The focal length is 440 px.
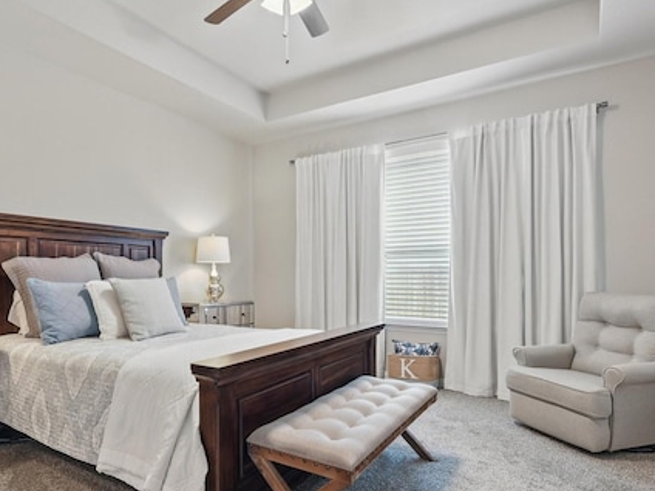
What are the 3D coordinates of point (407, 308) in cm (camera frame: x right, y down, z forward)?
(77, 64, 452)

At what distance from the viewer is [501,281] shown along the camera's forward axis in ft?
13.0

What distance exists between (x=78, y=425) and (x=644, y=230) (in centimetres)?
399

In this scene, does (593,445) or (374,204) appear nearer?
(593,445)

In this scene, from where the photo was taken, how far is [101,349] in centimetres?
216

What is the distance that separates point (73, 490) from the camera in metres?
1.92

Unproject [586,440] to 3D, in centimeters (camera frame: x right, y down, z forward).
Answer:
(148, 115, 271)

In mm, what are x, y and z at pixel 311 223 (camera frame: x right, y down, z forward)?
(-206, -237, 4858)

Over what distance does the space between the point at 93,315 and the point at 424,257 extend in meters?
3.07

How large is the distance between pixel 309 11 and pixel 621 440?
3089 mm

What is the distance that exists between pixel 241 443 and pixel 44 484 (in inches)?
46.8

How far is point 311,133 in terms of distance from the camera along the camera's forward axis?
502 centimetres

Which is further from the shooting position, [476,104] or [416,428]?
[476,104]

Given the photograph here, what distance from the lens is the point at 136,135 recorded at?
3.88 m

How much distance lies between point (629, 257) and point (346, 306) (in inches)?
92.6

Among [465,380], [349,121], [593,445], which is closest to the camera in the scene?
[593,445]

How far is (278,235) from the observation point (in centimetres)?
517

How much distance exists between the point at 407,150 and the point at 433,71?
34.1 inches

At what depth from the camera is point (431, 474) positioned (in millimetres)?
2332

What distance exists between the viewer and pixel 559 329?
12.1 ft

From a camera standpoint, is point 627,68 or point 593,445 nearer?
point 593,445

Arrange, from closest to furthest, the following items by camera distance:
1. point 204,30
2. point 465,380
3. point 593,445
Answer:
1. point 593,445
2. point 204,30
3. point 465,380

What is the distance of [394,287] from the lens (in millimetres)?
4573
